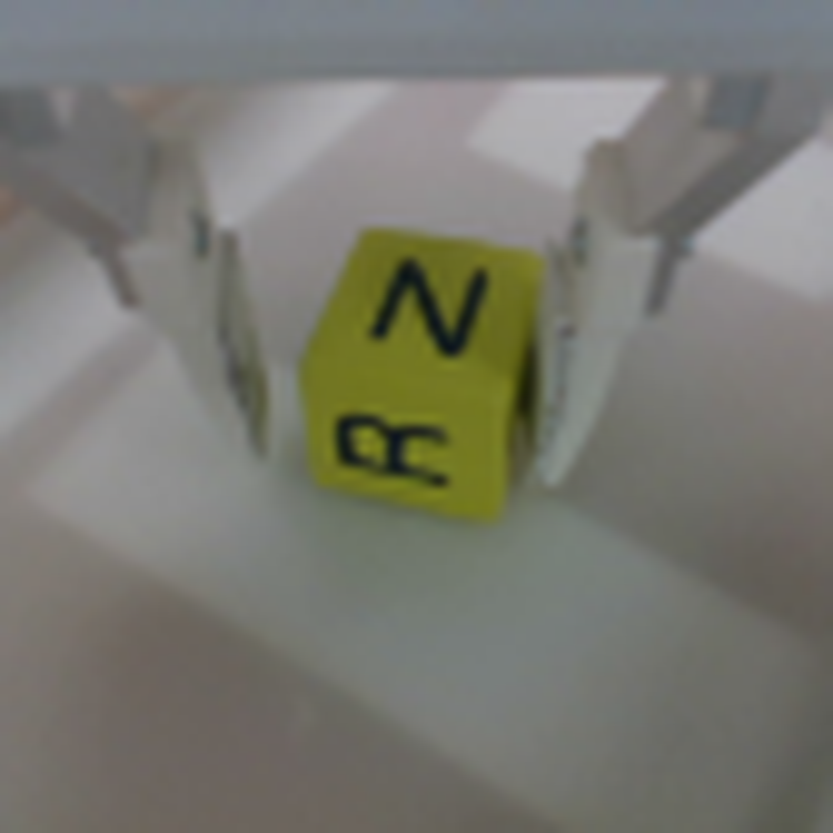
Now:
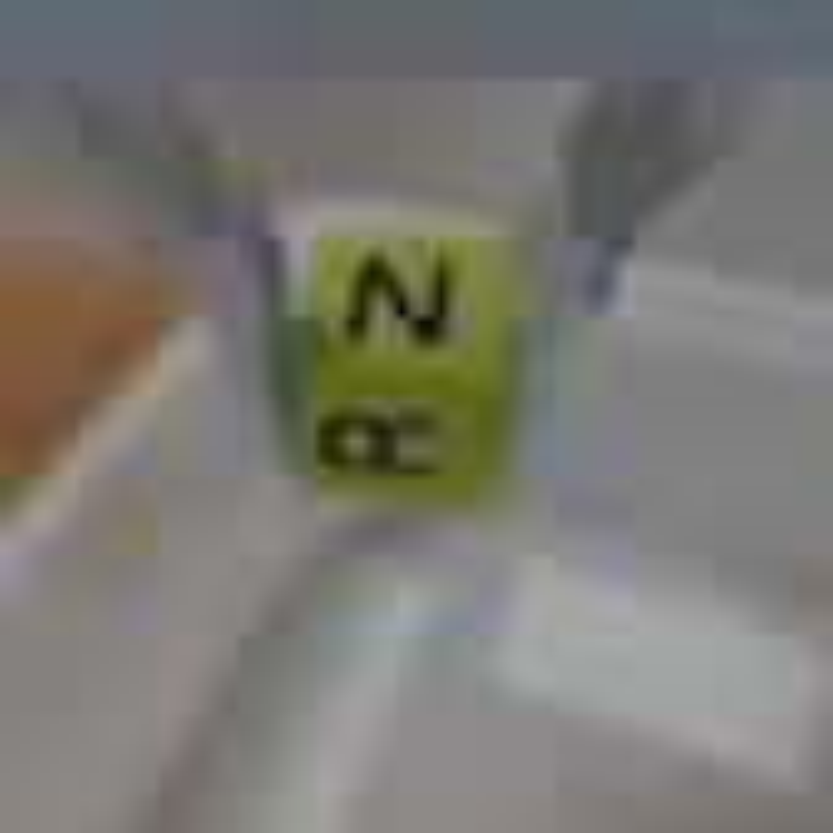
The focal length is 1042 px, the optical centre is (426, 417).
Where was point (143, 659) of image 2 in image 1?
out of view
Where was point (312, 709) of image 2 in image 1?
[240, 148]
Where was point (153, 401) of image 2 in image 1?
out of view
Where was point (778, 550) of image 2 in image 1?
out of view
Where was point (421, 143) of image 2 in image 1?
out of view
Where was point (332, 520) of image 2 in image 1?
out of view
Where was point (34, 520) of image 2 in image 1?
out of view
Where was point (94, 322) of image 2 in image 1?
out of view
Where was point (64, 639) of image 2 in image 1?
out of view
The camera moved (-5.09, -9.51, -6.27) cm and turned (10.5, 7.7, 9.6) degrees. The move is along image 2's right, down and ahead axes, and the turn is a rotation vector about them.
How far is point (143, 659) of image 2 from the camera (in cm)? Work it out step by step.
Match in image 1: out of view, so can't triangulate
Estimated depth: about 28.6 cm
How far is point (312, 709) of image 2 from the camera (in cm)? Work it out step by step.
Match in image 1: (240, 148)
Lens distortion: small
With the camera's turn undone = (240, 148) rotated by (-10.5, -7.7, -9.6) degrees = (71, 385)
Disparity in y = 385 - 709 = -324 px
Pixels from centre = 385 - 417 = -32 px
Depth = (focal length * move down - pixels from centre * move ahead) / disparity = (1042 * (-9.51) - (-32) * (-6.27)) / (-324) = (-9909.42 - 200.64) / (-324) = -10110.06 / (-324) = 31.2 cm
